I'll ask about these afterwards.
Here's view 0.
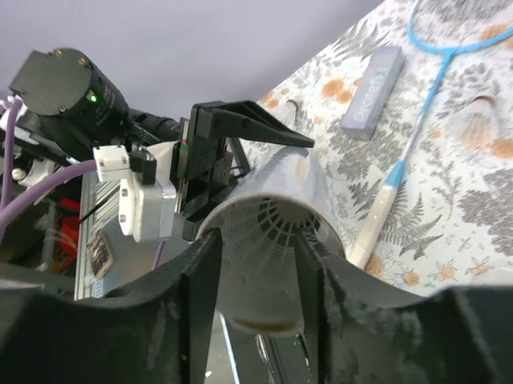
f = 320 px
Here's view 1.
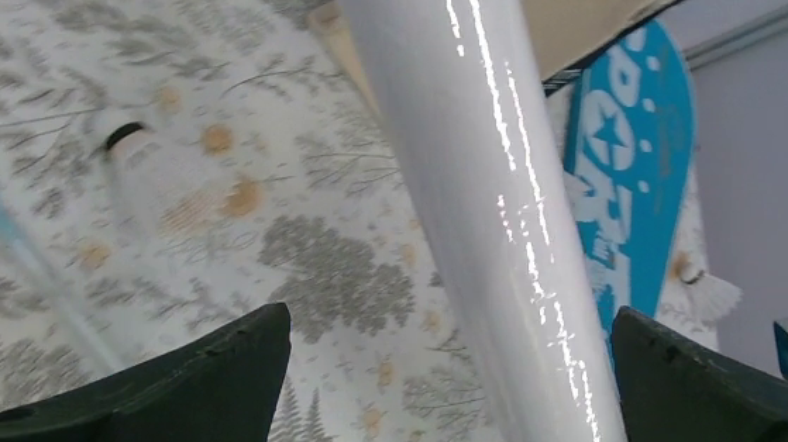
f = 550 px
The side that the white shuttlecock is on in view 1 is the left.
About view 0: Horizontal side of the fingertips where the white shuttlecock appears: right
